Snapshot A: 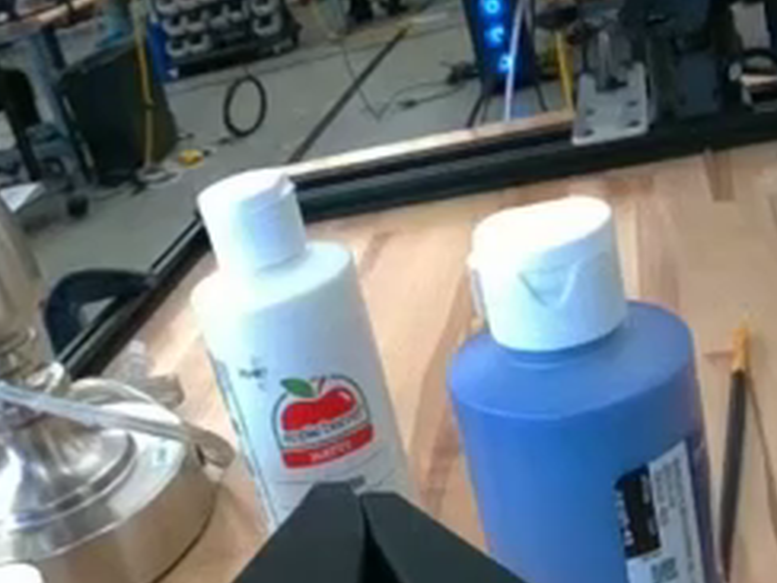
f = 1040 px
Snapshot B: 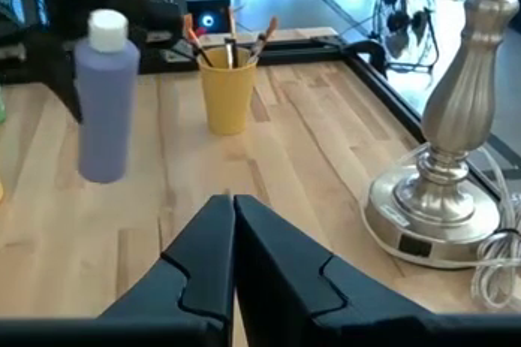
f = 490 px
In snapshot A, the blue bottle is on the right.
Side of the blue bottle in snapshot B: left.
